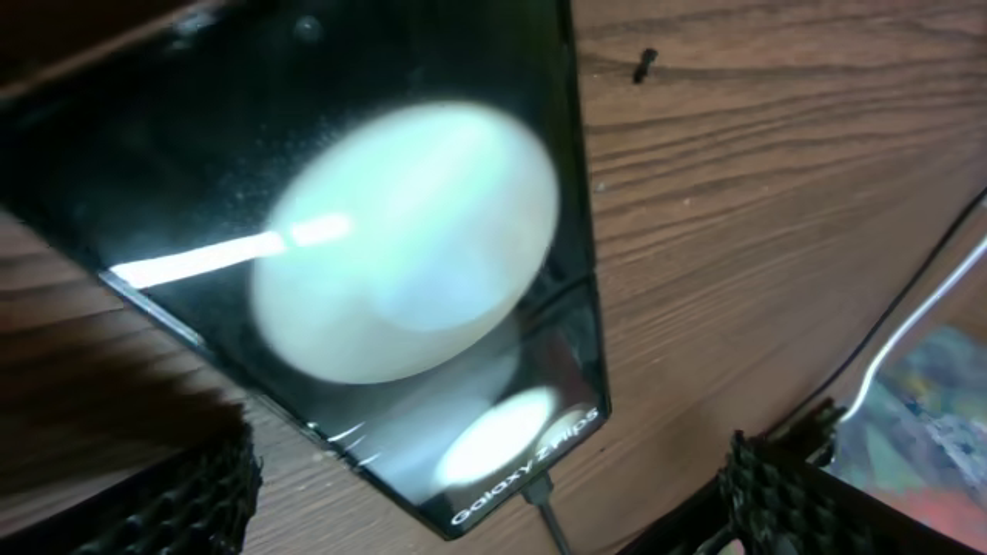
[request] Calculate the end-effector-frame translation, excluding approach, that aligns the gripper with the phone at column 387, row 262. In cm, please. Use signs: + is right and up.
[reply] -1.8, 3.6
[request] How far past the fingertips, in the pointing direction, is the phone at column 387, row 262? In cm, please.
[reply] 0.9
